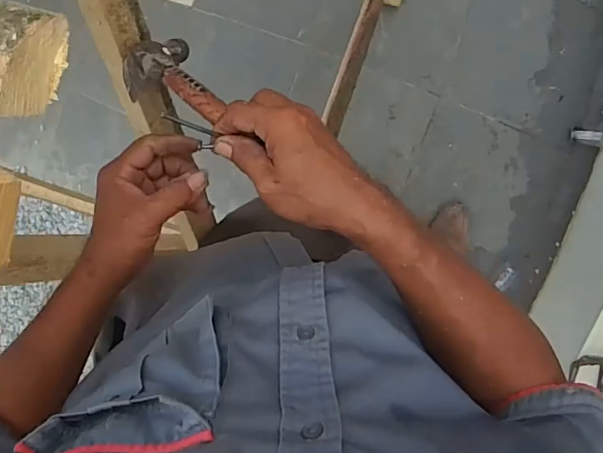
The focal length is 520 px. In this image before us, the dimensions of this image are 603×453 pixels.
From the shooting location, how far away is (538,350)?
383 mm

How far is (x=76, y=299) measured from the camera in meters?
0.402

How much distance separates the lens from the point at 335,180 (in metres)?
0.368

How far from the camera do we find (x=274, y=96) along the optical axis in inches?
16.49

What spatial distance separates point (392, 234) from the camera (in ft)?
1.216

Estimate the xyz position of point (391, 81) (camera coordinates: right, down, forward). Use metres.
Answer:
(0.250, -0.388, 1.345)

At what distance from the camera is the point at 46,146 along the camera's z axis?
1.660 metres

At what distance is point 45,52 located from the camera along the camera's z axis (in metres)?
0.215

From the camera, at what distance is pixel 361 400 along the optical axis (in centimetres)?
30.5

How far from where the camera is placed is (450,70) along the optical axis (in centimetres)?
129.5
